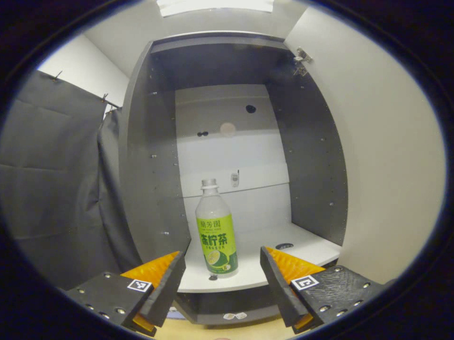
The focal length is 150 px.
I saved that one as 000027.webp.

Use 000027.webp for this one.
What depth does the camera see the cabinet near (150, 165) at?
about 10.0in
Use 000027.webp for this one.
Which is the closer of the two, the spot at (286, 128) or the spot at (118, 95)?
the spot at (286, 128)
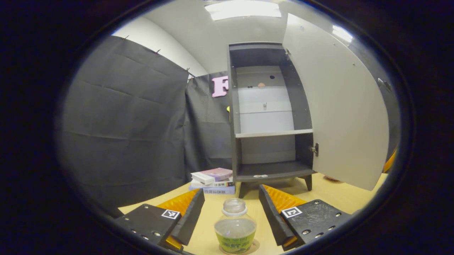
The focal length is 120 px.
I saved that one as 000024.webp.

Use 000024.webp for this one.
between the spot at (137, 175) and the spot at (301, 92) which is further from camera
the spot at (137, 175)
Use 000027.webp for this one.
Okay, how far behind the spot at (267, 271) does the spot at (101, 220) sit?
about 22.2in
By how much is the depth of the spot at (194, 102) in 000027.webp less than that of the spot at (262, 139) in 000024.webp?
8.9in
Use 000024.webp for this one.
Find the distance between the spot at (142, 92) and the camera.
about 29.9in
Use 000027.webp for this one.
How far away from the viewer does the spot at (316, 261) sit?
about 8.5in
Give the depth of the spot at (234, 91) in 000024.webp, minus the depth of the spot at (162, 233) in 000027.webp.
12.4in
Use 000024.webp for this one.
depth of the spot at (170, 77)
about 43.1in
